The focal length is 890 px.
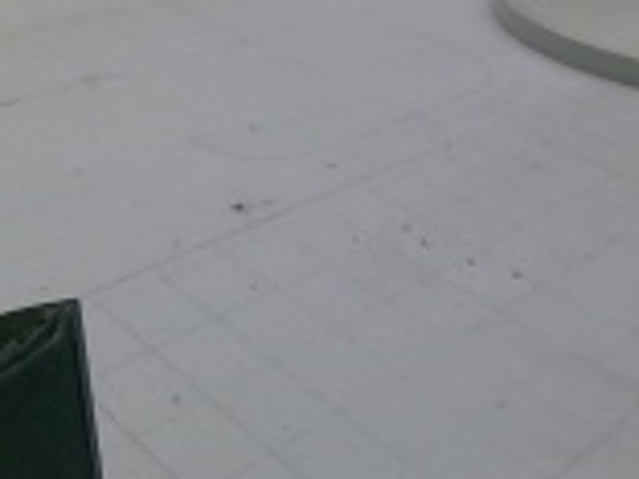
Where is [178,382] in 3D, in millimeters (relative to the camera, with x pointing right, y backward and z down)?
(-33, -215, 34)

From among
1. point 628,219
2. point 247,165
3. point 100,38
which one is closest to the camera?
point 628,219

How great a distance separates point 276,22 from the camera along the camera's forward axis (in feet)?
1.45

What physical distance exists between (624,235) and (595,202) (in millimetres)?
22

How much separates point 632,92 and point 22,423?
35.0 cm

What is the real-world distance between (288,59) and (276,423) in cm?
22.9

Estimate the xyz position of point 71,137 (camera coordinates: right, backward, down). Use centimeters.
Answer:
(-8.5, -32.6, -3.5)

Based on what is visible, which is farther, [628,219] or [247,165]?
[247,165]

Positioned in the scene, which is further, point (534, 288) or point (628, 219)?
point (628, 219)

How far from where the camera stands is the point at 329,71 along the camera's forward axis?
388mm

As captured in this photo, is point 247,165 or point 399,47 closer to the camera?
point 247,165

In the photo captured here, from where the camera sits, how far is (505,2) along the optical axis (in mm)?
441

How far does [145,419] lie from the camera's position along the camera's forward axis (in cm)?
20.4

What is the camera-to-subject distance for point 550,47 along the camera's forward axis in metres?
0.41

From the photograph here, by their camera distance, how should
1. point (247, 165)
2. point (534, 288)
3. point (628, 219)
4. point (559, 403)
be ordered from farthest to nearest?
1. point (247, 165)
2. point (628, 219)
3. point (534, 288)
4. point (559, 403)

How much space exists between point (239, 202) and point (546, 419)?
12.8cm

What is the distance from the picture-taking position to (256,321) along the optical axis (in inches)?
9.31

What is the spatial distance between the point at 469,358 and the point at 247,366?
0.182 feet

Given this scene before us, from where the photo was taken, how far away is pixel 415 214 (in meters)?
0.28

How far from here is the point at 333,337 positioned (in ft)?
0.76

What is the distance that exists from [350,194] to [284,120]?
0.06 metres

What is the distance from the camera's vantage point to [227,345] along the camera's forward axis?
0.23 m

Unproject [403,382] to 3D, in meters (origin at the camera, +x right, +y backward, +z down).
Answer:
(0.021, -0.215, 0.035)
